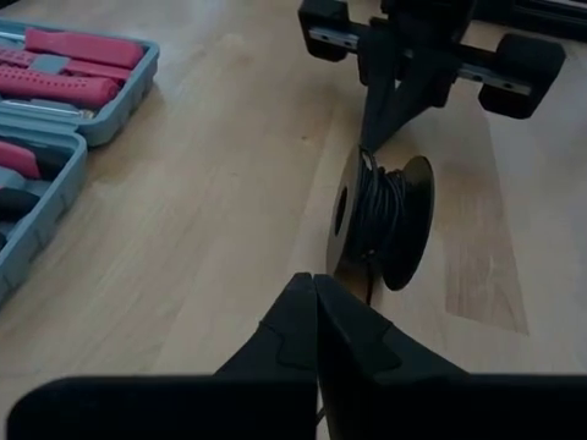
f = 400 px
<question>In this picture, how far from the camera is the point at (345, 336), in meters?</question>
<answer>0.071 meters</answer>
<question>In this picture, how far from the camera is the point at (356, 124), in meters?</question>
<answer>0.322 meters</answer>
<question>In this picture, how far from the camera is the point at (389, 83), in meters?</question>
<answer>0.286 meters</answer>
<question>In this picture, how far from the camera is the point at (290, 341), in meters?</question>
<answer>0.067 meters</answer>
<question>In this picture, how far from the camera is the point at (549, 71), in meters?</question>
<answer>0.250 meters</answer>
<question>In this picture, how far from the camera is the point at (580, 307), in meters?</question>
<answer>0.226 meters</answer>
